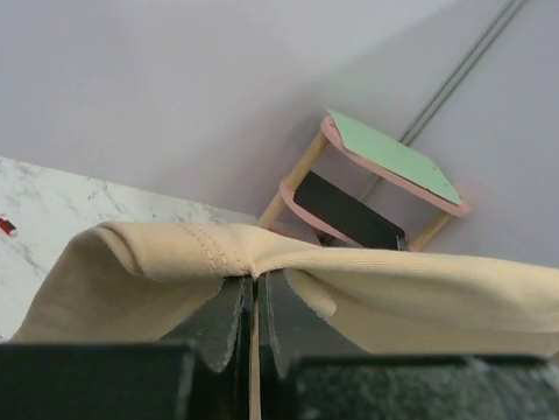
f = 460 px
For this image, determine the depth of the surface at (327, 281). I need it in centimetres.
Around 15.2 cm
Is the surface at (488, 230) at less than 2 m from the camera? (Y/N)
Y
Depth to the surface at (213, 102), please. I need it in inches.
Around 38.0 in
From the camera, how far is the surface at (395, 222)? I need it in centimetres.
Around 118.6 cm
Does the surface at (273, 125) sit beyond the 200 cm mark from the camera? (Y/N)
N
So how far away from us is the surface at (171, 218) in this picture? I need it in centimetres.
Around 103.0 cm
